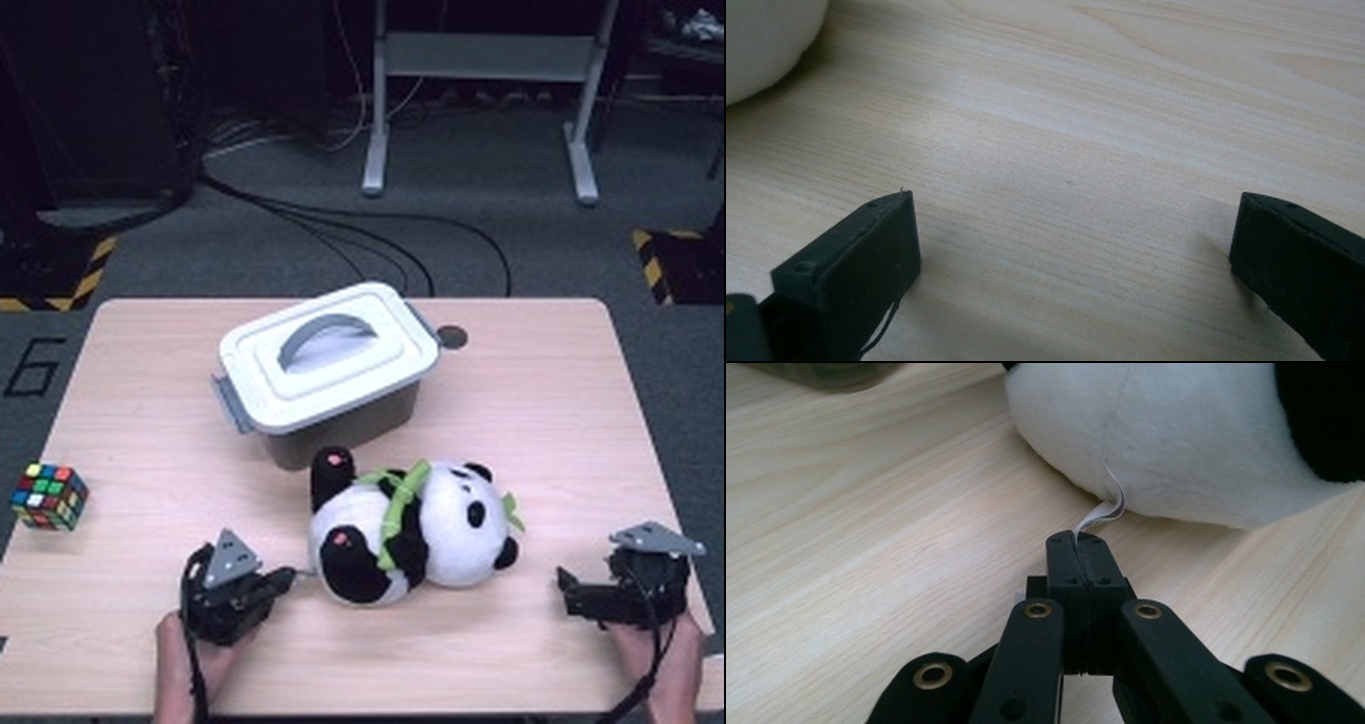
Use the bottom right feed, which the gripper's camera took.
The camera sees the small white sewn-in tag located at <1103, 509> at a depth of 4 inches.
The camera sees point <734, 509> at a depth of 5 inches.
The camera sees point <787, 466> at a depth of 5 inches.
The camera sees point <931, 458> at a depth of 6 inches.
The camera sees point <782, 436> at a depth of 6 inches.
